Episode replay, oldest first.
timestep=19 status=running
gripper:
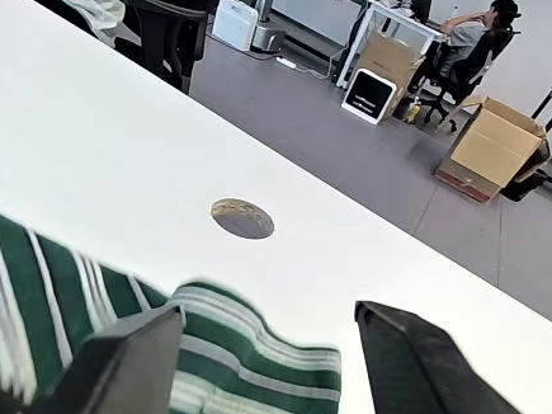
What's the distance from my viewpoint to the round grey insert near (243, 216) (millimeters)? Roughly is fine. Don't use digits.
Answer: Three hundred six millimetres.
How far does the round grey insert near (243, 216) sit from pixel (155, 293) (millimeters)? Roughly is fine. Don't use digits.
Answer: One hundred seventeen millimetres.
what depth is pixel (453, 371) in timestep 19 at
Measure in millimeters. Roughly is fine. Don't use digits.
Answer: Sixty-one millimetres.
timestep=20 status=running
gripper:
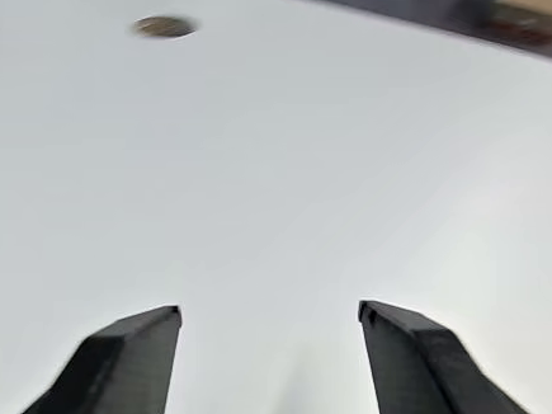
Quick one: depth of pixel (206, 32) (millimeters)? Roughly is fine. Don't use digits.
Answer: Three hundred sixty-nine millimetres.
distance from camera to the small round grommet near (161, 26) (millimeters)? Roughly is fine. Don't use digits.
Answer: Three hundred seventy-four millimetres.
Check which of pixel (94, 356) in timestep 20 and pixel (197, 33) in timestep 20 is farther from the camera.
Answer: Pixel (197, 33) in timestep 20.
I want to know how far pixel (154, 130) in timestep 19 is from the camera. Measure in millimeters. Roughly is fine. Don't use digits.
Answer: Three hundred sixty-five millimetres.
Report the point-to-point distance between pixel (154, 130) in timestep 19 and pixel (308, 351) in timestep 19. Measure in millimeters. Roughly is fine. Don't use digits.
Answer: Two hundred fifty-four millimetres.
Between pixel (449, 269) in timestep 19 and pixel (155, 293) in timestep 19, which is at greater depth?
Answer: Pixel (449, 269) in timestep 19.
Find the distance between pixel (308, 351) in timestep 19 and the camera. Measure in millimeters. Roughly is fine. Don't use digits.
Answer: Two hundred millimetres.
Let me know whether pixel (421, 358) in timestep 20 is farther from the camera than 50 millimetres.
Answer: Yes.
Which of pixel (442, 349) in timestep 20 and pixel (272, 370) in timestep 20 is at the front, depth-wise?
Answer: Pixel (442, 349) in timestep 20.
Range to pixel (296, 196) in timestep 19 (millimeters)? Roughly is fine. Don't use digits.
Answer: Three hundred fifty-one millimetres.
